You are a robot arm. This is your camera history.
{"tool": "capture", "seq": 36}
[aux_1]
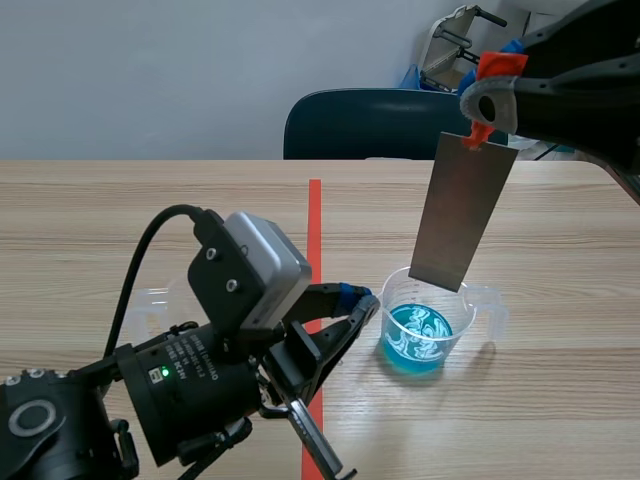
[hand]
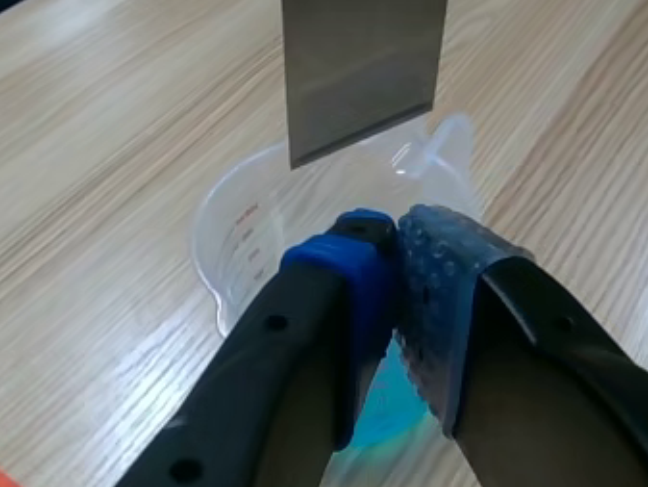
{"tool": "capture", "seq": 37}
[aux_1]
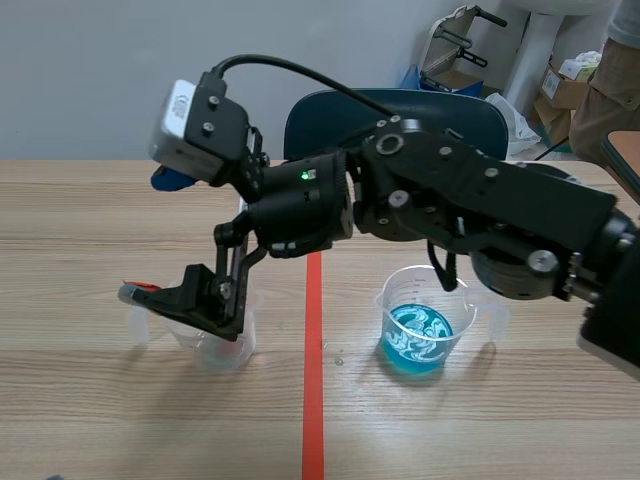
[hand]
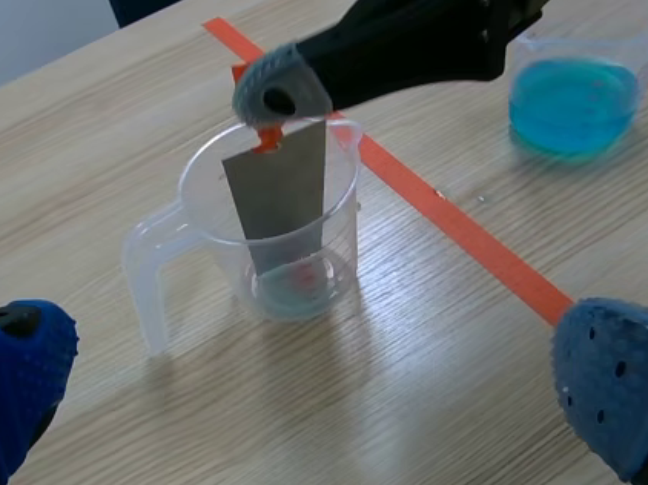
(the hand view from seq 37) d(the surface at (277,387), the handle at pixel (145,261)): 0.099 m
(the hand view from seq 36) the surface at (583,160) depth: 0.387 m
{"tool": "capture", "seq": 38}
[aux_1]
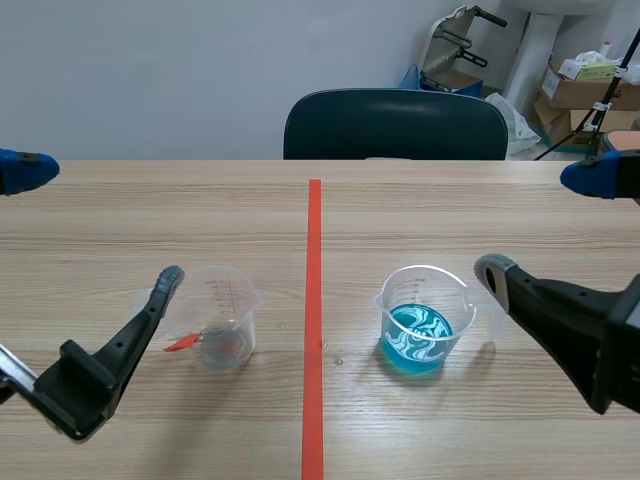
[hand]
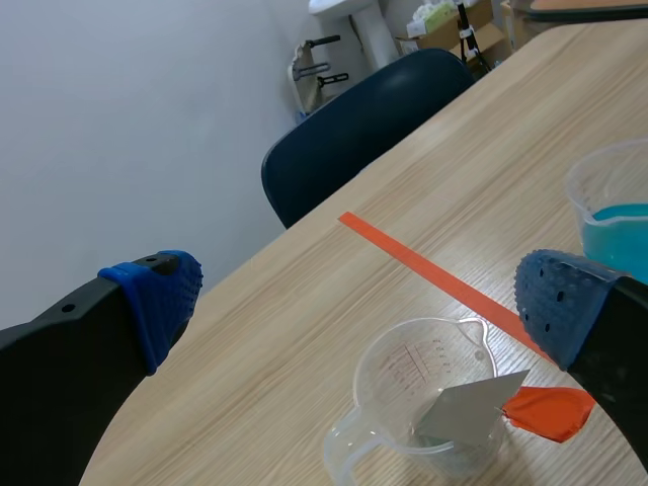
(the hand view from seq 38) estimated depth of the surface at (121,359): 0.087 m
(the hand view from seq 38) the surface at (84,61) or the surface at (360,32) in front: the surface at (84,61)
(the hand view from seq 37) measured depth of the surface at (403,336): 0.337 m
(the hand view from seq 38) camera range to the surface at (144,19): 1.525 m
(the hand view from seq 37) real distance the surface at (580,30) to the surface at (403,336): 0.249 m
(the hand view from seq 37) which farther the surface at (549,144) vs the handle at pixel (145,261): the surface at (549,144)
